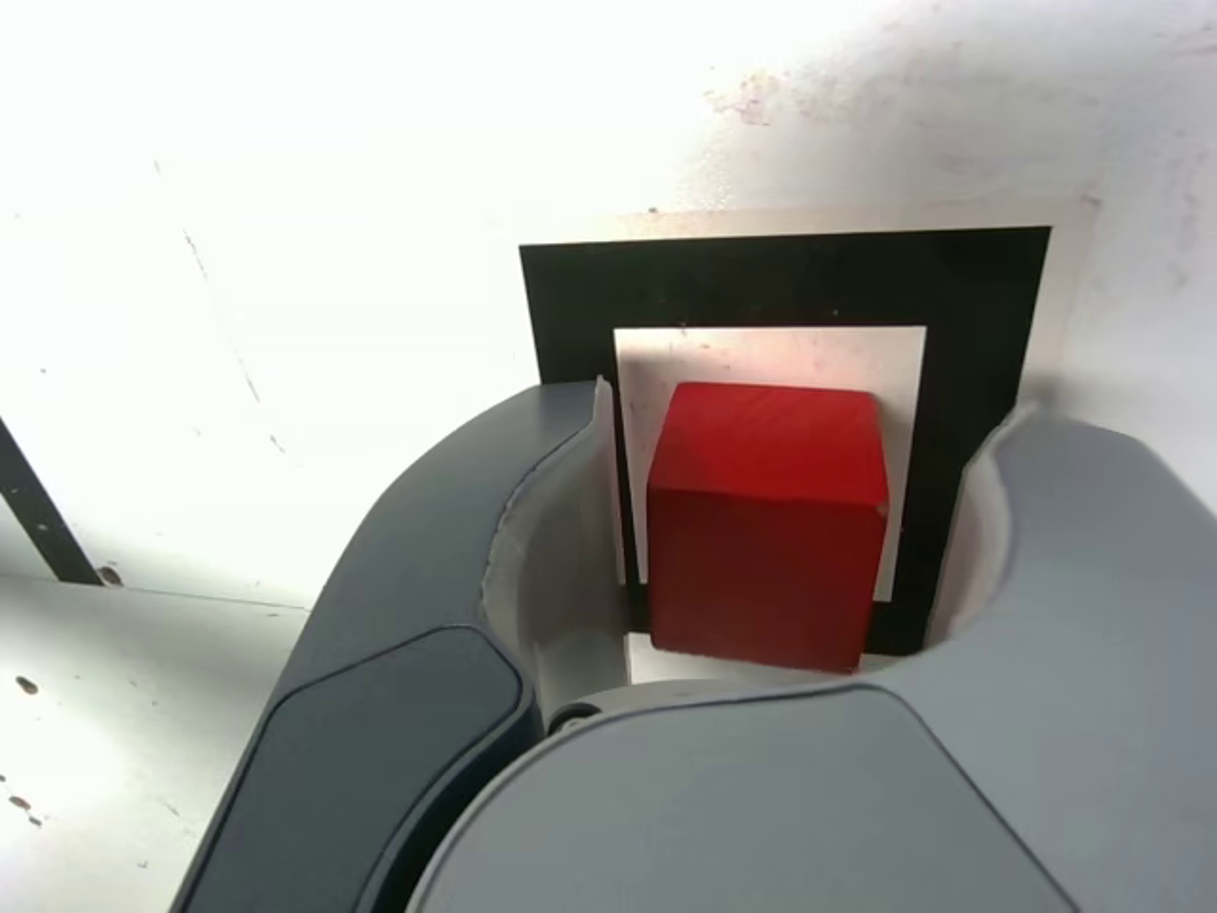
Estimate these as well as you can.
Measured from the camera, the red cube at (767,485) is 5 inches away.
